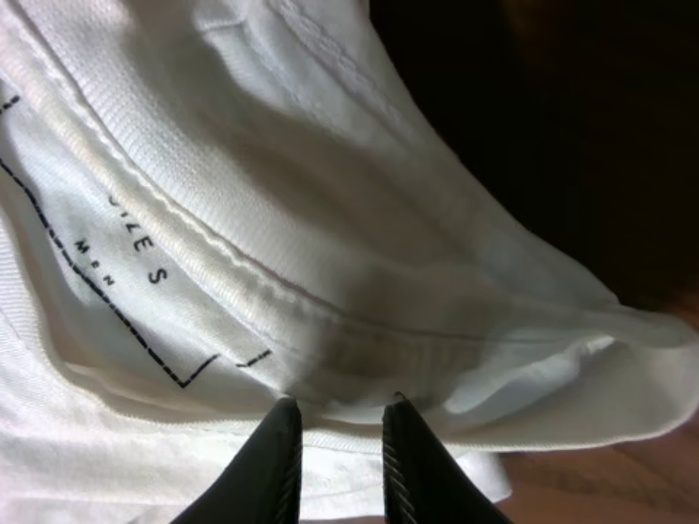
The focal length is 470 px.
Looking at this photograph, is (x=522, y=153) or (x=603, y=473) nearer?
(x=522, y=153)

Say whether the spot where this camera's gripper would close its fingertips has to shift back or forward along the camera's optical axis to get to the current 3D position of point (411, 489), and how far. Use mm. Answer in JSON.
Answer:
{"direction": "back", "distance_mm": 31}

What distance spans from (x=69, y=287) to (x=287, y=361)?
71 mm

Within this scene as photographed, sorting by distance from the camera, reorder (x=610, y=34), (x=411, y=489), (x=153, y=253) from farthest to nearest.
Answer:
(x=153, y=253) > (x=610, y=34) > (x=411, y=489)

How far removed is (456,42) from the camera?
9.3 cm

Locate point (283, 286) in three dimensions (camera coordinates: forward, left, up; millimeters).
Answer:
(122, 17, -6)

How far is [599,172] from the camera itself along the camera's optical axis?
98 millimetres

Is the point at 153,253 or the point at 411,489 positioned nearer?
the point at 411,489

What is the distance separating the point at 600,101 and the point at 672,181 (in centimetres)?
2.2

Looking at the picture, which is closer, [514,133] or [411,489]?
[411,489]

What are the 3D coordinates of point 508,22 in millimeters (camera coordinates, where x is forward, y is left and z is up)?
(90, -30, 45)

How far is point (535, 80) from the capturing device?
3.66 inches

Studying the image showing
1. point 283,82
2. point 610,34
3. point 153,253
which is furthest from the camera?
point 153,253

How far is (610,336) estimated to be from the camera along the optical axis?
0.361ft

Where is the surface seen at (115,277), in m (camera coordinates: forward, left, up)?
(0.135, 0.068, -0.004)

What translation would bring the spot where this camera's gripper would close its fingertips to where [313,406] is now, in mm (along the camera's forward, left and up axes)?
(38, 8, -6)

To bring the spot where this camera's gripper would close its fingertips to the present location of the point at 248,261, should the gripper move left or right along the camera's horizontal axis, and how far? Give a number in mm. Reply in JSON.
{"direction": "left", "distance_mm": 24}

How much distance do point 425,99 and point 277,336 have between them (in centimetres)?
7.1

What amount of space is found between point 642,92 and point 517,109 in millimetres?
22

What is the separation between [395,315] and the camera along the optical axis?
0.122 meters

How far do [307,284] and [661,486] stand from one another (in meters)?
0.113

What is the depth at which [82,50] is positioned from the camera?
0.349ft

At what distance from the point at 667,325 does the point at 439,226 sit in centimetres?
5.5

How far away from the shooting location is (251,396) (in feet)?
0.461

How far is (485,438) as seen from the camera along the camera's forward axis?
5.08 inches

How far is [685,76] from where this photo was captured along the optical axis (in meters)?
0.087

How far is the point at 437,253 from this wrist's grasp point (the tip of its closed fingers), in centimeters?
4.7
